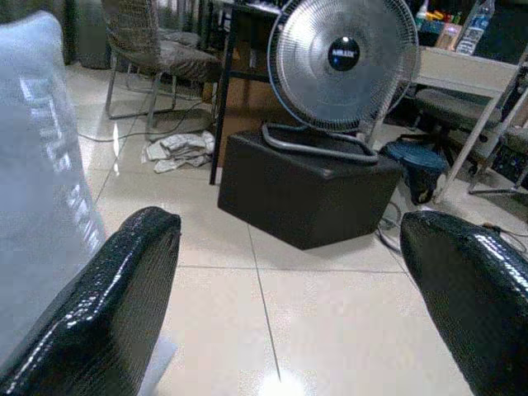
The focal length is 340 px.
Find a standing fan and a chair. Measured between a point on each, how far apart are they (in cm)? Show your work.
Standing fan: pixel (341, 53), depth ≈ 96.3 cm
Chair: pixel (162, 49), depth ≈ 144.4 cm
Difference in the image plane ≈ 70.1 cm
Depth difference = 144.4 - 96.3 = 48.1 cm
Straight-line distance = √(difference in the image plane² + depth difference²) = √(70.1² + 48.1²) = 85.0 cm
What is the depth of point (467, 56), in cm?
126.0
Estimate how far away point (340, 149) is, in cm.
109.8
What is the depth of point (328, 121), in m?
1.05
